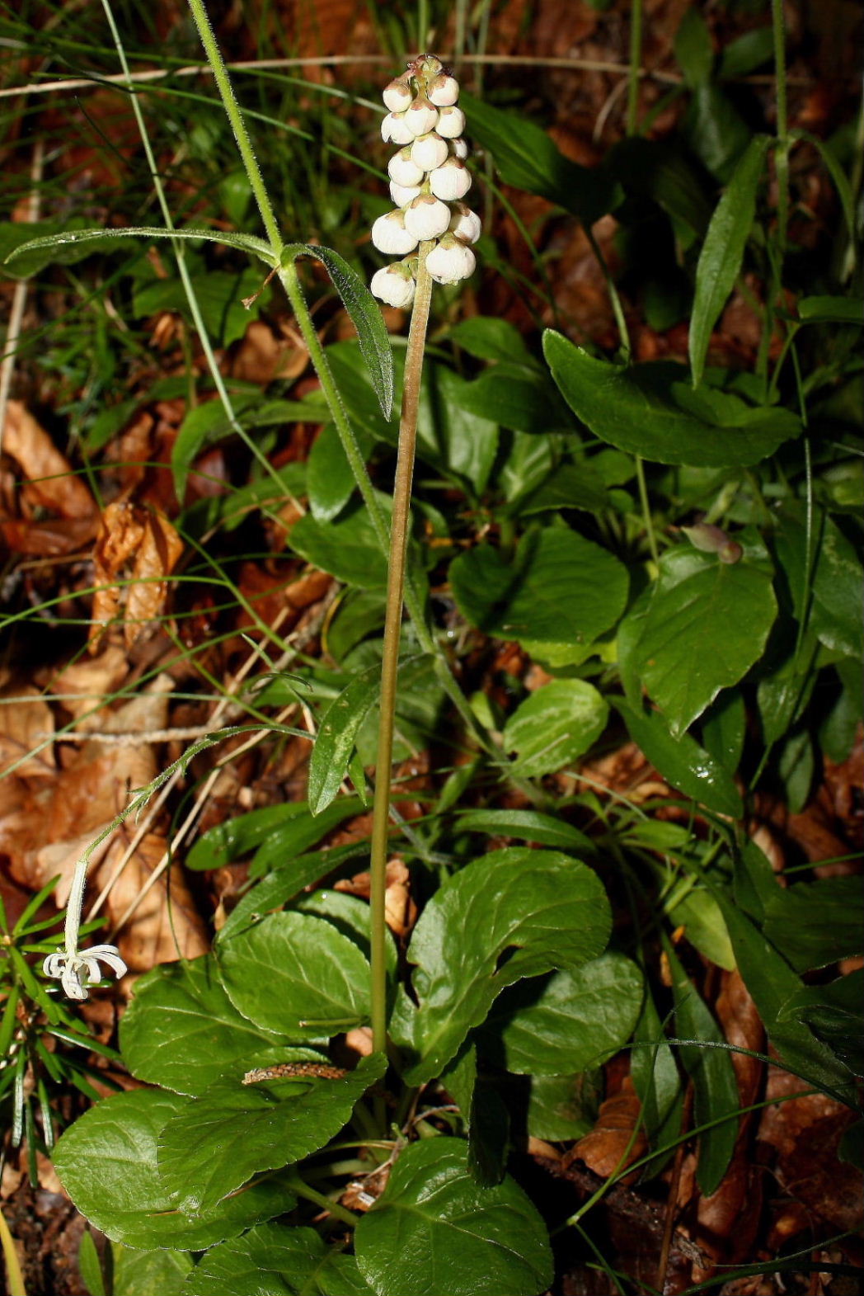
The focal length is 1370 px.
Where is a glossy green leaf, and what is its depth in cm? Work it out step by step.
Location: (664, 410)
Endpoints: (553, 374), (781, 444)
Size in pixels = √((781 − 553)² + (444 − 374)²) = 239 px
Real size ≈ 4.7 cm
Distance = focal length × real size / size in pixels = 1370 × 4.7 / 239 = 26.9 cm
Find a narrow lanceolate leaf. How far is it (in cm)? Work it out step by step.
Location: (725, 252)
Endpoints: (693, 384), (758, 135)
Size in pixels = √((758 − 693)² + (384 − 135)²) = 257 px
Real size ≈ 5.5 cm
Distance = focal length × real size / size in pixels = 1370 × 5.5 / 257 = 29.3 cm
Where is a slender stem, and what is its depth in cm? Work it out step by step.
Location: (396, 631)
Endpoints: (376, 1046), (428, 242)
Size in pixels = √((428 − 376)² + (1046 − 242)²) = 806 px
Real size ≈ 13.2 cm
Distance = focal length × real size / size in pixels = 1370 × 13.2 / 806 = 22.4 cm
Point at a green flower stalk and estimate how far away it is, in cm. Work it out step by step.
Location: (408, 280)
Endpoints: (378, 1050), (432, 54)
Size in pixels = √((432 − 378)² + (1050 − 54)²) = 997 px
Real size ≈ 14.9 cm
Distance = focal length × real size / size in pixels = 1370 × 14.9 / 997 = 20.5 cm
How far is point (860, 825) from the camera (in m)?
0.338
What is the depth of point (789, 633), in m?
0.299
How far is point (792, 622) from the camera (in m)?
0.299
